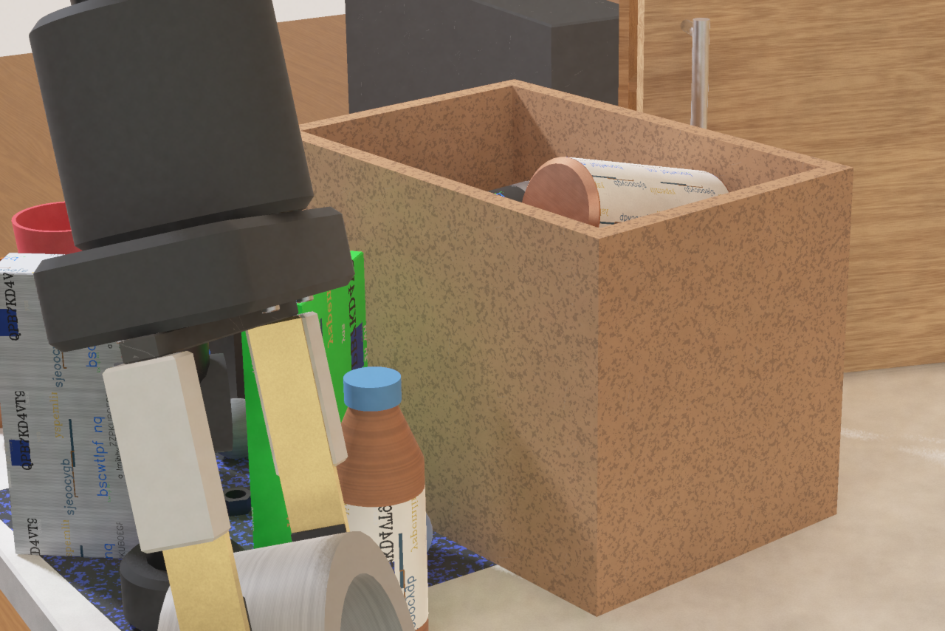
If I'm looking through this camera, how far away is the nut located at <238, 501>? Use m. Leave out the unit.
1.27
So how far away from us is the spot at <657, 155> in this picture? Use m. Leave out the unit.
1.30
Looking at this photo, what's the depth of the spot at <35, 307>? Use m. Leave out the unit.
1.17
Please tell me the depth of the spot at <624, 413> as seen from the camera. Use m. Leave out the unit.
1.12
What's the additional depth of the spot at <791, 522> compared with the spot at <221, 157>? Use m. Leave out the unit.
0.69
What is the true 3D distance from the nut located at <238, 501> to the spot at <624, 413>? Use m. Leave out the unit.
0.28
